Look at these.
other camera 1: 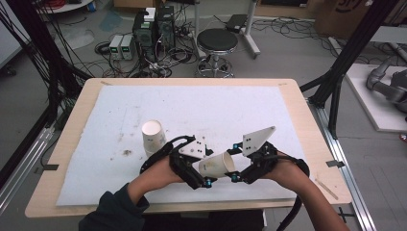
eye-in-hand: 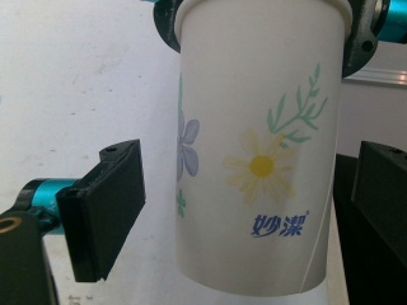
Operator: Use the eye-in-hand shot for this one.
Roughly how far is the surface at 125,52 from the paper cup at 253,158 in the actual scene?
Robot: Estimated: 11.1 inches.
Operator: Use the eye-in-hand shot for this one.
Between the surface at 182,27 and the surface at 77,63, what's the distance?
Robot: Just about 10.4 inches.
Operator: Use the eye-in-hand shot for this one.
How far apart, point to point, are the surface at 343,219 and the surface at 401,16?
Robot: About 6.5 inches apart.
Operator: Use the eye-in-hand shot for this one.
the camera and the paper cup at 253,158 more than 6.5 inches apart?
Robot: no
